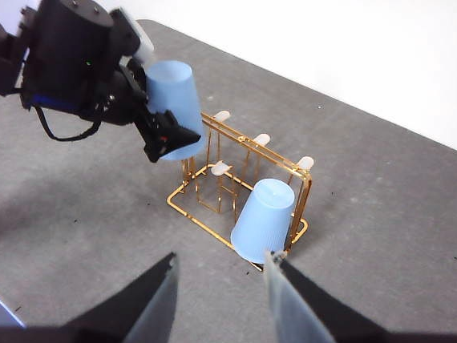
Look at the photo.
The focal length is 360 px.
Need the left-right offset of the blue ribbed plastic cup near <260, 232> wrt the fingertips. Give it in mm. 43 right
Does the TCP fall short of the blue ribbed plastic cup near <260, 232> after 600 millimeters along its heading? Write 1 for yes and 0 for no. 0
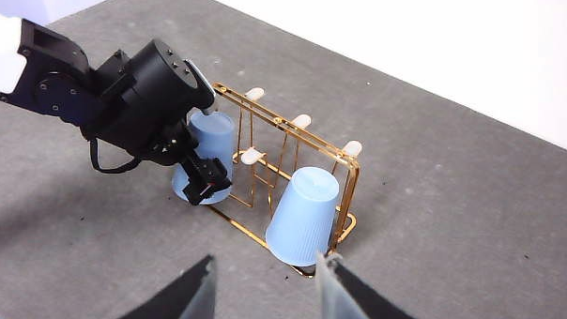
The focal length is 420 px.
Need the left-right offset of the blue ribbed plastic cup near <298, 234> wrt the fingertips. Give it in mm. 27 right
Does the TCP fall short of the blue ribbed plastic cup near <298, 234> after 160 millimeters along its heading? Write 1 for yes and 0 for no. 1
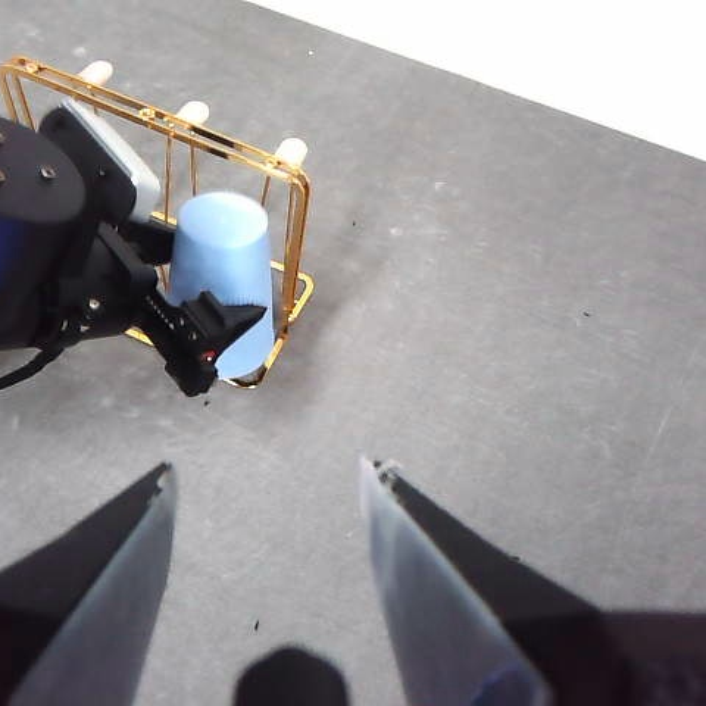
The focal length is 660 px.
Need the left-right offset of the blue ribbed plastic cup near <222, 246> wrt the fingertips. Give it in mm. 33 left
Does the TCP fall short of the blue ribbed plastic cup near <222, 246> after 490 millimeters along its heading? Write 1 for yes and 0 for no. 0
